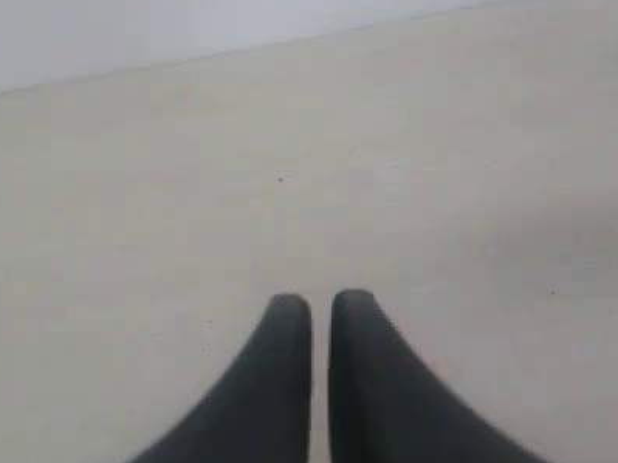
Straight-line distance, the point at (370, 344) to the point at (319, 135) (centimeters)? Answer in JSON.
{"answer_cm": 43.0}
Is the separation between the point at (319, 135) and the camera under 84 cm? Answer in JSON.
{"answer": true}
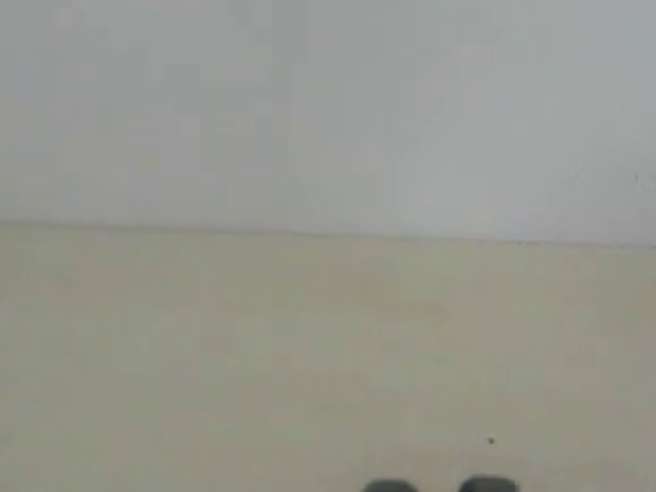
Straight-line distance, the point at (466, 429) to the point at (514, 55) (centimeters)? Answer in JSON.
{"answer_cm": 25.0}
Is the separation between the point at (466, 429) and the camera under 20 cm? Answer in JSON.
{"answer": false}
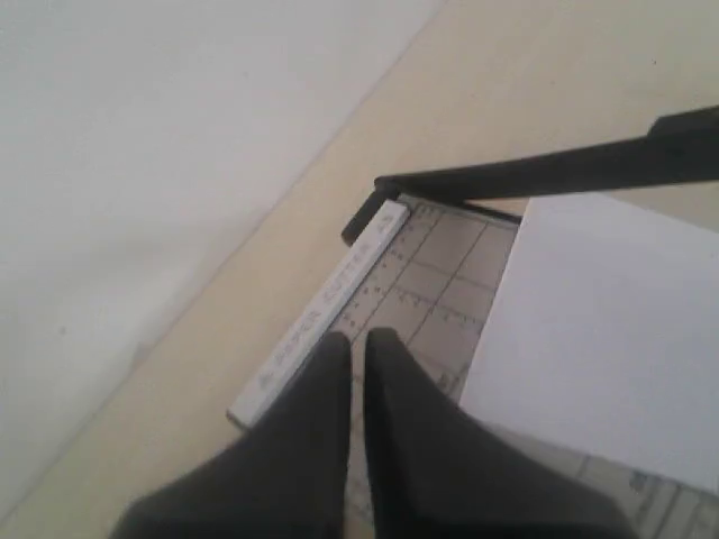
Straight-line distance, the point at (667, 491) to the point at (439, 92) (centimeters)? Answer in JSON.
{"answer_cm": 34.6}
Is the separation between the point at (701, 425) and the camera under 10 cm? Answer in JSON.
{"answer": false}
